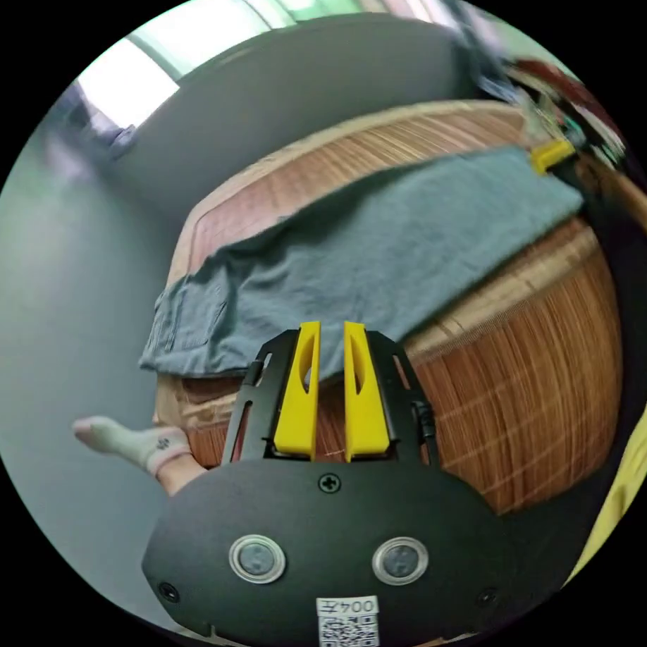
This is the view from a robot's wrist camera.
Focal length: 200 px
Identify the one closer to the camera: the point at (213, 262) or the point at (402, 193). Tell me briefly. The point at (402, 193) is the nearer one.
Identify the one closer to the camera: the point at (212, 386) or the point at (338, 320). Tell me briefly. The point at (338, 320) is the nearer one.
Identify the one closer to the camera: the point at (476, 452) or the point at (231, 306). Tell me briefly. The point at (476, 452) is the nearer one.
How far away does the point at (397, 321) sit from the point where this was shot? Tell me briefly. 249 mm or so.
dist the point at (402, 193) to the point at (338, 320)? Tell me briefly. About 278 mm, straight-line.
